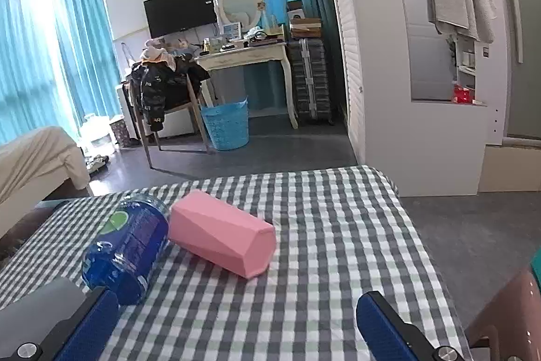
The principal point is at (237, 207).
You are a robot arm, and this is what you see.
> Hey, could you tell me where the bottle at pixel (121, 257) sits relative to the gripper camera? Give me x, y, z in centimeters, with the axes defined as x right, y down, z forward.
(-10.2, 4.3, 23.2)
